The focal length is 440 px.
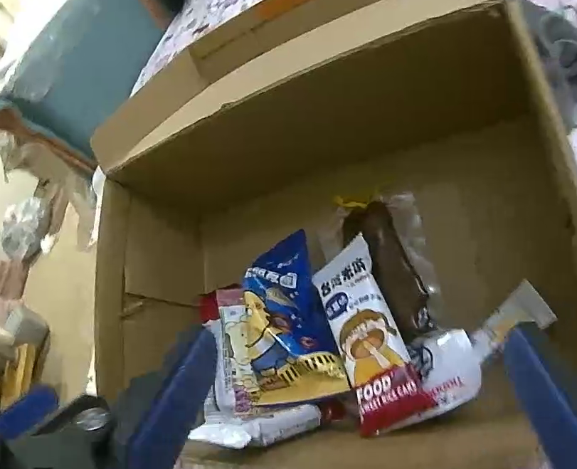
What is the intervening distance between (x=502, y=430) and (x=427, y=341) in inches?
2.60

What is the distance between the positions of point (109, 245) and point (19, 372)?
4.575 feet

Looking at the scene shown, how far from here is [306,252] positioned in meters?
0.263

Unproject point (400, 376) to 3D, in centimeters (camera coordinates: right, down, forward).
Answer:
(5.3, 6.9, 20.0)

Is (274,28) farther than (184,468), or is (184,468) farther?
(274,28)

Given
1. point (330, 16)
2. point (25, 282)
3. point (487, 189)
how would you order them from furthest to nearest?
point (25, 282) → point (330, 16) → point (487, 189)

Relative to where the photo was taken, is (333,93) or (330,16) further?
(330,16)

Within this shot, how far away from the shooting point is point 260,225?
0.333 metres

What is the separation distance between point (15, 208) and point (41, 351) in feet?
3.195

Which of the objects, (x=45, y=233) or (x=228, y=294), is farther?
(x=45, y=233)

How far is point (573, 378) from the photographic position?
0.075m

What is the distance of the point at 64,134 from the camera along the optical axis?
1.836 ft

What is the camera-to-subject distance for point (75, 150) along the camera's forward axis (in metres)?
0.578

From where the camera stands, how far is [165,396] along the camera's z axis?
0.287 ft

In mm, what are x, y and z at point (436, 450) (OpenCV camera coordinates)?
(58, 91, 159)

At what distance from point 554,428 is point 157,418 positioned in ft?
0.267

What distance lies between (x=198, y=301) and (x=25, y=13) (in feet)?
3.256

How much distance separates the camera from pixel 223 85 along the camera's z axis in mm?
311

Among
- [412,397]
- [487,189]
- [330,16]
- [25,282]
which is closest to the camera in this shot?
[412,397]

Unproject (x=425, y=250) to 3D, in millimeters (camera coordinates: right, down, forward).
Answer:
(76, 9, 236)

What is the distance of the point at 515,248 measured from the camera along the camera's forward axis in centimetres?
22.0

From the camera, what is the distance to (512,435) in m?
0.149

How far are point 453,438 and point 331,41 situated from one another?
0.215 meters
